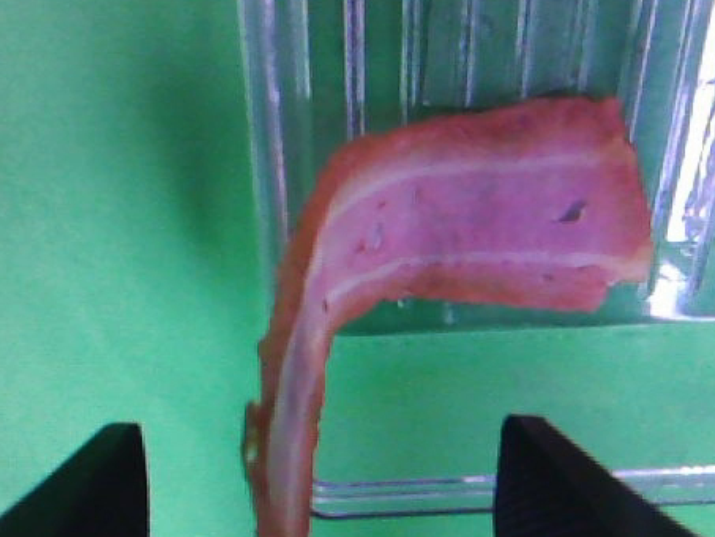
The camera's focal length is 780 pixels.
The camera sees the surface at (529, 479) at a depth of 10.6 cm.
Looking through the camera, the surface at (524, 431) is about 11.2 cm away.
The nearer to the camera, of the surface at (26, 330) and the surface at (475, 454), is the surface at (26, 330).
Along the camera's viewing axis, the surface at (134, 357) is 18.6 cm out.
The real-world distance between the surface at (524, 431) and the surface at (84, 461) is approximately 6.0 cm.
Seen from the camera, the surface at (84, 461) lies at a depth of 10.0 cm.
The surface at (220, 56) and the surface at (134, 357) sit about 7.7 cm from each other.
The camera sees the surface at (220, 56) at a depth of 15.2 cm.
